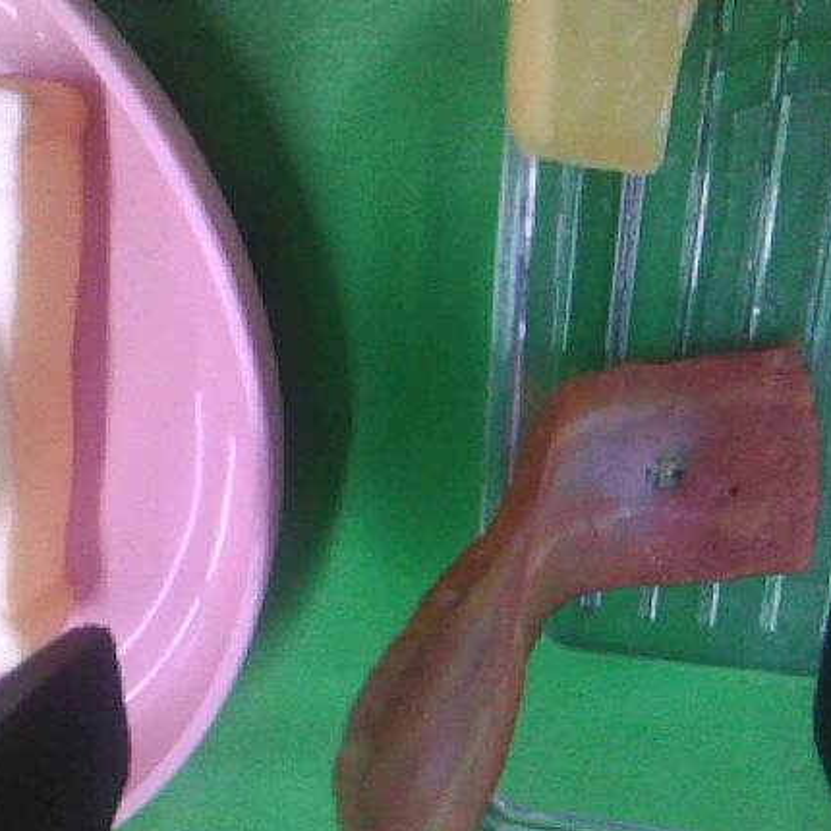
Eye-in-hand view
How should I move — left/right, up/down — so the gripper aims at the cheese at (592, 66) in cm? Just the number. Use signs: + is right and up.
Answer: 1.8, 7.1
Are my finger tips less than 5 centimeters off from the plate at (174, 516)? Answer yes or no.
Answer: No.
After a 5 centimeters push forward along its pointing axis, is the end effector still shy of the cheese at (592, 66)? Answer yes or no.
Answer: No.
